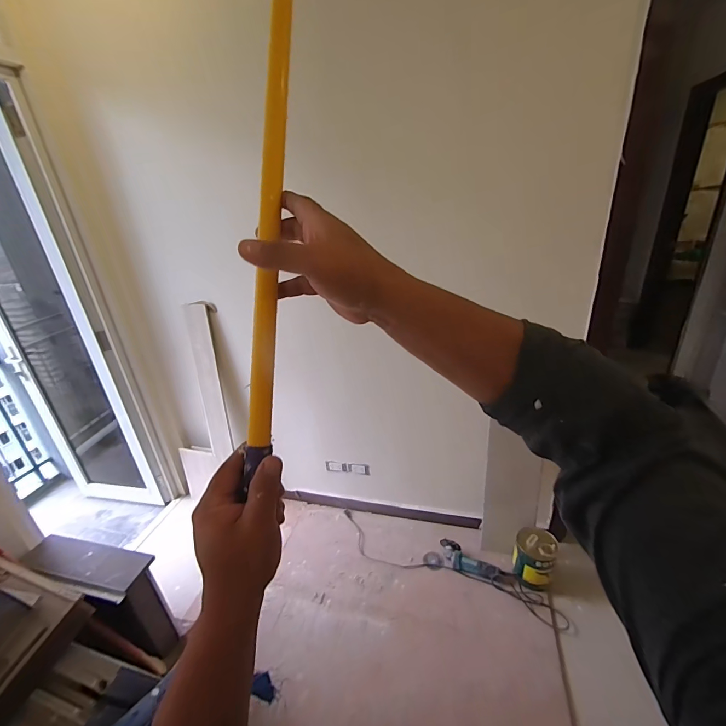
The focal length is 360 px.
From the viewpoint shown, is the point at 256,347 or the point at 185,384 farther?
the point at 185,384

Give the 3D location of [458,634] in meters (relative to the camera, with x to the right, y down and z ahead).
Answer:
(0.364, 1.036, 1.387)

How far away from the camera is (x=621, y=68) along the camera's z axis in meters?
0.997

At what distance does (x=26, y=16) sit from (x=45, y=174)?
1.605ft

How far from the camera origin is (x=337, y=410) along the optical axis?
1848 mm

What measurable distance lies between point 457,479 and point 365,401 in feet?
1.862

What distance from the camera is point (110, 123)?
1.392 metres

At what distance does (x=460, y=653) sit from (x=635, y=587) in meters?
1.467

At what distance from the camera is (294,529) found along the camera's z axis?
183.6 cm

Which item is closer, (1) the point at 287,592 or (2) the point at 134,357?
(1) the point at 287,592

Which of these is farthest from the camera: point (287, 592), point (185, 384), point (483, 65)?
point (185, 384)

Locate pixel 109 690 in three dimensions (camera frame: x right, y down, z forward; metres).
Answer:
(-0.658, 0.852, 0.946)

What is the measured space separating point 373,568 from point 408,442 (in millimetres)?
575

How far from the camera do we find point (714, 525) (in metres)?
0.212

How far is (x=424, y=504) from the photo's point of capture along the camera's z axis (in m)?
1.769

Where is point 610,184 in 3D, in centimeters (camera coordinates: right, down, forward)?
(75.0, -54.2, 110.4)

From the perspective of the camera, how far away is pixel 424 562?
5.305ft

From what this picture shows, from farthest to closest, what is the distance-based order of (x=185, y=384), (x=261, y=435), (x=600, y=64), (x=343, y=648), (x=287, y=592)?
(x=185, y=384)
(x=287, y=592)
(x=343, y=648)
(x=600, y=64)
(x=261, y=435)

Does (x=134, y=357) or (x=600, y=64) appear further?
(x=134, y=357)

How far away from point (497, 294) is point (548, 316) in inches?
8.26

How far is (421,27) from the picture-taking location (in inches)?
44.83

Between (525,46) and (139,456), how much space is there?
8.000ft

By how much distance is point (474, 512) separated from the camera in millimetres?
1663
